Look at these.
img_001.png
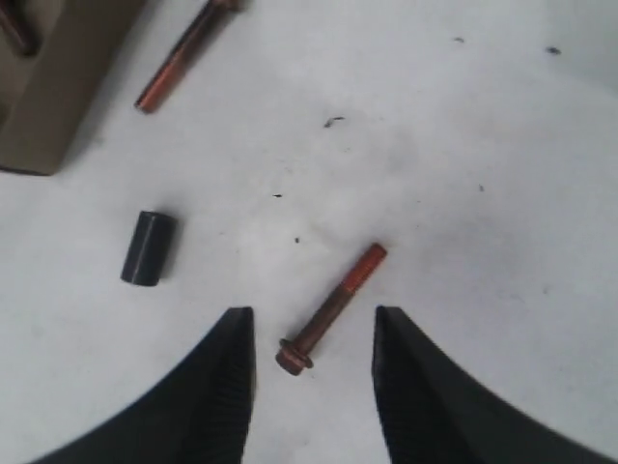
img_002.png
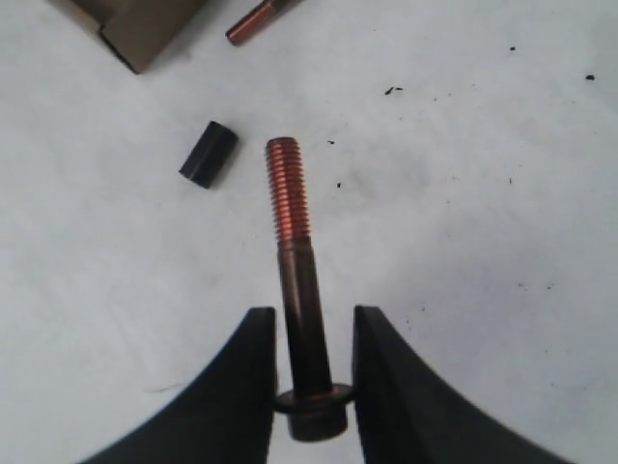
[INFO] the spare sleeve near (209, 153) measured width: 0.018 m
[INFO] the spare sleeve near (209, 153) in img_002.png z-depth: 0.243 m
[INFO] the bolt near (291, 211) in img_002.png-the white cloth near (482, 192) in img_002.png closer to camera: The bolt
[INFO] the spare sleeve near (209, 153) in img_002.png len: 0.033 m
